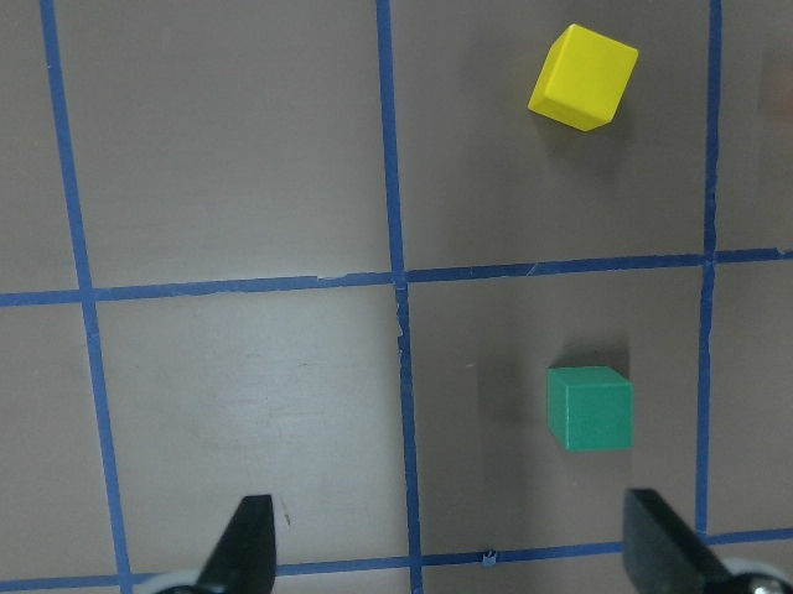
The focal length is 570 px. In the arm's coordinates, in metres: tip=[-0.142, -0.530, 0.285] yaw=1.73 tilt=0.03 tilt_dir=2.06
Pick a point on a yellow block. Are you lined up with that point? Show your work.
Yellow block: pixel (587, 67)
Where the gripper would land: (406, 334)
Error right in the picture ≈ 0.120 m
Error up in the picture ≈ 0.186 m
Picture right, in the arm's axes = (cos(yaw), sin(yaw)) = (cos(1.73), sin(1.73)) = (-0.159, 0.987)
Picture up, in the arm's axes = (-sin(yaw), cos(yaw)) = (-0.987, -0.159)
Move = error right × picture right + error up × picture up = 0.120 × (-0.159, 0.987) + 0.186 × (-0.987, -0.159) = (-0.203, 0.089) m
New position = tip + move = (-0.142, -0.530) + (-0.203, 0.089) = (-0.345, -0.441) m
Distance to move = √((-0.203)² + 0.089²) = 0.222 m
Lined up (within 0.02 m)? 0.222 ≥ 0.02, so no
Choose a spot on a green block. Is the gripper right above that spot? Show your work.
Green block: pixel (590, 399)
Where the gripper would land: (406, 334)
Error right in the picture ≈ 0.129 m
Error up in the picture ≈ -0.041 m
Picture right, in the arm's axes = (cos(yaw), sin(yaw)) = (cos(1.73), sin(1.73)) = (-0.159, 0.987)
Picture up, in the arm's axes = (-sin(yaw), cos(yaw)) = (-0.987, -0.159)
Move = error right × picture right + error up × picture up = 0.129 × (-0.159, 0.987) + (-0.041) × (-0.987, -0.159) = (0.020, 0.134) m
New position = tip + move = (-0.142, -0.530) + (0.020, 0.134) = (-0.122, -0.396) m
Distance to move = √(0.020² + 0.134²) = 0.135 m
Lined up (within 0.02 m)? 0.135 ≥ 0.02, so no
